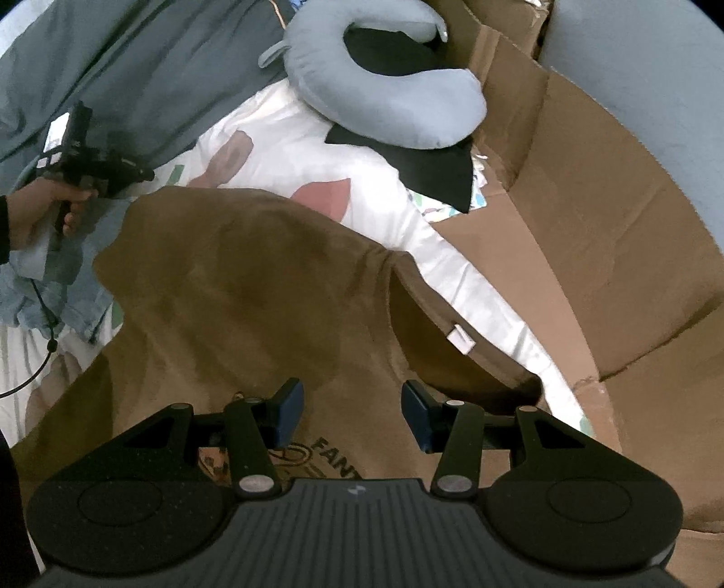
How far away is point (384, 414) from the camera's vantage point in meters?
0.295

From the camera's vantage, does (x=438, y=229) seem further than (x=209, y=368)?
Yes

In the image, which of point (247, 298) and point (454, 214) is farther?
point (454, 214)

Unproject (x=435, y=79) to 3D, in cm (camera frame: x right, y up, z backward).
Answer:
(9.0, 28.0, -33.2)

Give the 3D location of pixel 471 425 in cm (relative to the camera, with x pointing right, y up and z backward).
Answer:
(2.8, -3.0, -8.1)

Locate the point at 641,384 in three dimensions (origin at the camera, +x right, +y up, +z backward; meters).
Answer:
(0.297, -0.078, -0.260)

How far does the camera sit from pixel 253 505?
0.050 metres

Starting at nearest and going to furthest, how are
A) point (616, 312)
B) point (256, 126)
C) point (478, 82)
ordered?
point (616, 312) < point (478, 82) < point (256, 126)

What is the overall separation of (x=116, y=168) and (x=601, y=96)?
22.45 inches

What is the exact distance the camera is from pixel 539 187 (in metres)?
0.370

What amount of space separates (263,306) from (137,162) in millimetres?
370

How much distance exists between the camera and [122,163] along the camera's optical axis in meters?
0.317

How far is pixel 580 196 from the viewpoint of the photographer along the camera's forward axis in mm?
302

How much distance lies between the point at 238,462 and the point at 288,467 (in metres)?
0.245

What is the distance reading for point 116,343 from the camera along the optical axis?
0.330 m

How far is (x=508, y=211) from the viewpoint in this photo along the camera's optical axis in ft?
1.411

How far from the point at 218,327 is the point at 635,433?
0.482 meters

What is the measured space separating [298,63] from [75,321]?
1.467 ft

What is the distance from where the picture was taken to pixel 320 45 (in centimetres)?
31.5

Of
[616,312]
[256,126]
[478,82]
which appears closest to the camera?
[616,312]

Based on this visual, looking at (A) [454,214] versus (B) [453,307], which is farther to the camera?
(A) [454,214]

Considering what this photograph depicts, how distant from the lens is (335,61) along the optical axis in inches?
12.55

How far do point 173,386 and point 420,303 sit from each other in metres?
0.275
